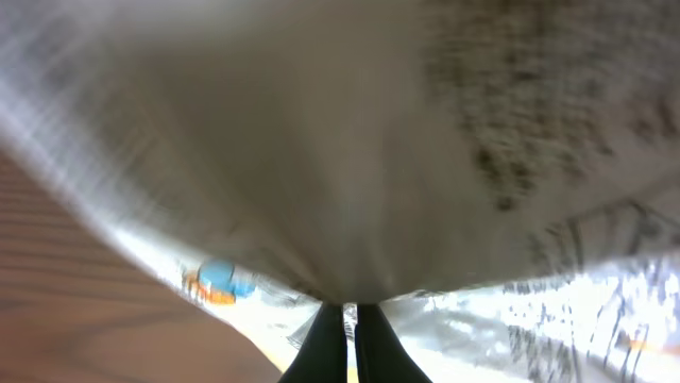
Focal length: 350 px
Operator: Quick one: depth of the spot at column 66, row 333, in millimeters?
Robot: 159 millimeters.
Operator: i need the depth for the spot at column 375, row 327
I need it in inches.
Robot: 3 inches.
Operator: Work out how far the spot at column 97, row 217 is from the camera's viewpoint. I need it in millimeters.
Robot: 115 millimeters.
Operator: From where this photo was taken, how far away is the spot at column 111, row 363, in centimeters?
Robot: 17 centimeters.
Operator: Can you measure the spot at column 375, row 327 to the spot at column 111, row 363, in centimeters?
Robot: 17 centimeters.
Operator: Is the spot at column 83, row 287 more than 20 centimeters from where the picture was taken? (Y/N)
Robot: N.
